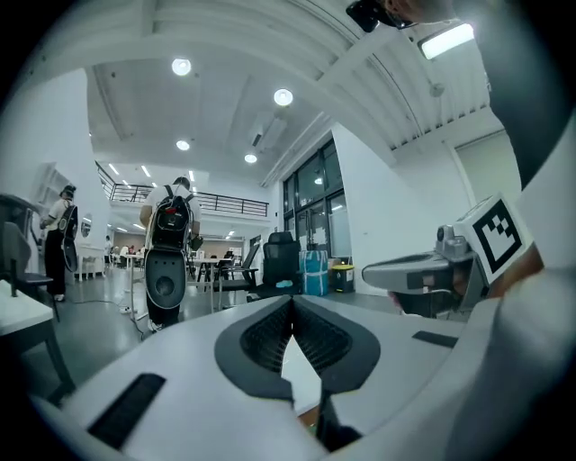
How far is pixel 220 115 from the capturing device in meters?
3.547

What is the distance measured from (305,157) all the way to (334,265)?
387.0 cm

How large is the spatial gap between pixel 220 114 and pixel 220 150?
1.673 m

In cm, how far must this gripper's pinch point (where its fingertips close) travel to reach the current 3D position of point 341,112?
190.9

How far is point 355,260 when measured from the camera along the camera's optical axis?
8.926ft

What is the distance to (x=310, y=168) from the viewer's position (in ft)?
15.589

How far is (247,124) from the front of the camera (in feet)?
13.218

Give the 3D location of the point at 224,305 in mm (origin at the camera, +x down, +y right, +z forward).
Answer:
(1115, -937, 1719)

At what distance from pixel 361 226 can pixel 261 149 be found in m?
4.696

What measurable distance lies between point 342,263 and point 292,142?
4.276 meters

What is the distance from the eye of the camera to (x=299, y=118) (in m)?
3.788

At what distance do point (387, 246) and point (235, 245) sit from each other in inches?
260.74

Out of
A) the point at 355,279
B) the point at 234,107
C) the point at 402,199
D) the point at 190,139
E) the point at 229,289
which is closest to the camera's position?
the point at 229,289

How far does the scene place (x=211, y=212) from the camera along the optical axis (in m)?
5.217

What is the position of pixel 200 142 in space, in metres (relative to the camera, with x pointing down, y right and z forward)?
(-3.497, -3.580, 4.368)

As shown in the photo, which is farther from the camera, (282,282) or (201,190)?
(201,190)

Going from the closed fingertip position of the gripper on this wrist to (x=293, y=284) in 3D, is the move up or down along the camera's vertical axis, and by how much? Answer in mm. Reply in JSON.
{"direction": "down", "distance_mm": 589}

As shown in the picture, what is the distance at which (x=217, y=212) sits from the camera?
5.310 metres

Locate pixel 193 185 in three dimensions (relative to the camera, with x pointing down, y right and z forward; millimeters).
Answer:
(-2038, -4377, 5363)

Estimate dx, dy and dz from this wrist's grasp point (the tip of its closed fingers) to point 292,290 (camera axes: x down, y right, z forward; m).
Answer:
(0.562, 0.022, 1.186)

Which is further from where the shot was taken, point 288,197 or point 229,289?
point 288,197

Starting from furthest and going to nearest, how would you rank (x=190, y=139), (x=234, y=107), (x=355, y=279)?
(x=190, y=139) > (x=234, y=107) > (x=355, y=279)

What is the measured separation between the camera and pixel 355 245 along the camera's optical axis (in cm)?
274.7

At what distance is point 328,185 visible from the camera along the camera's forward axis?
4.031 m

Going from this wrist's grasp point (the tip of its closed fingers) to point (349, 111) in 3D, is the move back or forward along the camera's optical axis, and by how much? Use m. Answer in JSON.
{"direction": "forward", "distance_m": 1.108}

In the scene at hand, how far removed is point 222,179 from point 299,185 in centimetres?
362.1

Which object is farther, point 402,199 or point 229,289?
point 402,199
